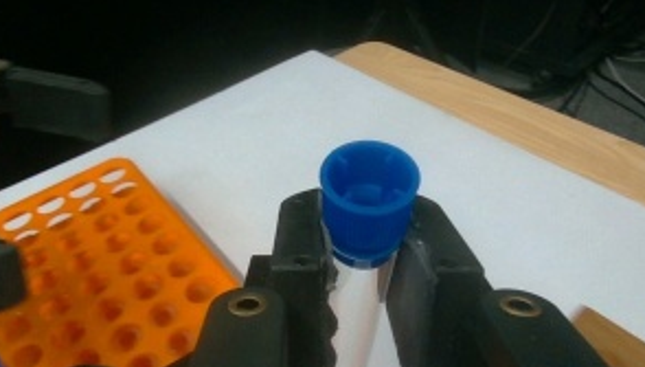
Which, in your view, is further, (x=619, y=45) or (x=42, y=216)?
(x=619, y=45)

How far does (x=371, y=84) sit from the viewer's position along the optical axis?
0.499 meters

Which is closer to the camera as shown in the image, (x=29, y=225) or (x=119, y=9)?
(x=29, y=225)

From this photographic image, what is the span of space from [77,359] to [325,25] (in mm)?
1428

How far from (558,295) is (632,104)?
1541 millimetres

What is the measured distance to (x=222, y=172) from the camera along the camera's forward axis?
40.8 cm

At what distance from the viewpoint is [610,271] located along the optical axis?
0.984 feet

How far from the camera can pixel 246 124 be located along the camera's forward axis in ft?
1.517

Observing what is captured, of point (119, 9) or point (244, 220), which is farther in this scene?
point (119, 9)

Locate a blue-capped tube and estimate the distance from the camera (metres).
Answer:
(363, 262), 0.076 metres

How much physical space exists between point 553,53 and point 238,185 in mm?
1395

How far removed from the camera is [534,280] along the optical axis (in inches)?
11.80

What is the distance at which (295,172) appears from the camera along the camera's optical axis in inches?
15.77

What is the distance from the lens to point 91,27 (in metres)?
0.942

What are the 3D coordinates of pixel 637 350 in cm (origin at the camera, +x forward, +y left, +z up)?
(17.0, -11.3, -6.0)

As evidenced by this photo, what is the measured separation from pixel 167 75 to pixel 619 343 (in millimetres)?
1109

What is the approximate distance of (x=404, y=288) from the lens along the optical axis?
3.32 inches

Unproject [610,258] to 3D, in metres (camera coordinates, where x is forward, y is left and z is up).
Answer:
(0.308, -0.185, -0.048)
